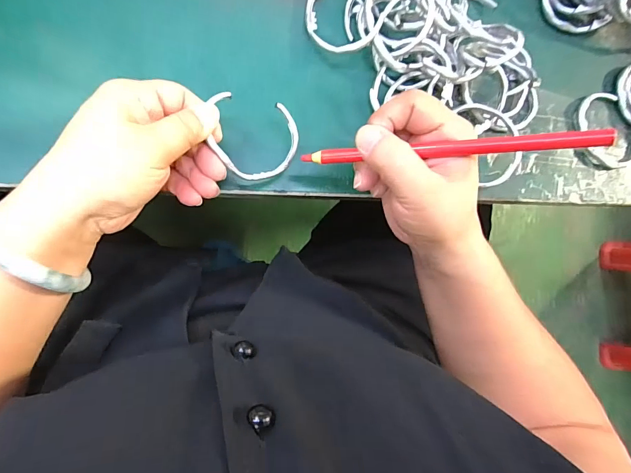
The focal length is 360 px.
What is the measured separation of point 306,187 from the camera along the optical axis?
27.5 centimetres

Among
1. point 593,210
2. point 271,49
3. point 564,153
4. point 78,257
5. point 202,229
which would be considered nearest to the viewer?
point 78,257

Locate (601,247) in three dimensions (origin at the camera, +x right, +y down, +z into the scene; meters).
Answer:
(0.869, 0.033, 1.165)

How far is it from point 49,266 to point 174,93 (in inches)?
4.82

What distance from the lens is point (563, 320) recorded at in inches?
44.67

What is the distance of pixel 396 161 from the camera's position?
20.4 centimetres

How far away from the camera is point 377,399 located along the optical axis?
17.3cm

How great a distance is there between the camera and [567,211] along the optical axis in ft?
3.594

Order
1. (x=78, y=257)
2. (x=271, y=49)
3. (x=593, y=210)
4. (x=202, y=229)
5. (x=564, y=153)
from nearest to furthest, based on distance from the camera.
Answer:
(x=78, y=257) < (x=271, y=49) < (x=564, y=153) < (x=202, y=229) < (x=593, y=210)

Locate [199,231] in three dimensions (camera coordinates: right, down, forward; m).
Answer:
(-0.280, -0.012, 0.846)

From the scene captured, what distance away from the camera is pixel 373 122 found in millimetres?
219

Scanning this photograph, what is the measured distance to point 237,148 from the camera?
264 mm

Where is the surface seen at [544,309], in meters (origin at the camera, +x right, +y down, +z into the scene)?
(0.680, 0.219, 1.132)

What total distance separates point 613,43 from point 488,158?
6.30 inches

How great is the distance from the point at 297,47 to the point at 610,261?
1.267m

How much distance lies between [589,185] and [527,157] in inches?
2.39

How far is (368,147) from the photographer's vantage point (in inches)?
8.35

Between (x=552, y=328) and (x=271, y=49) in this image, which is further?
(x=552, y=328)

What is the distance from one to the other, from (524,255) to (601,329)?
13.20 inches

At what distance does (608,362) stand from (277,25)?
1410 millimetres

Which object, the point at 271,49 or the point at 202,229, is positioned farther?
the point at 202,229

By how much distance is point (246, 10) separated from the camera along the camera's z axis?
272 mm
